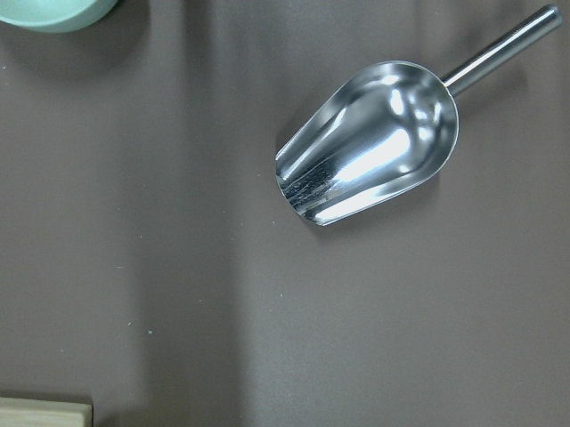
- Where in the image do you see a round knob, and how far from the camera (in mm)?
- I don't see a round knob.
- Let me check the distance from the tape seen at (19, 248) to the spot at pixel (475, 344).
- I can't spot any tape.
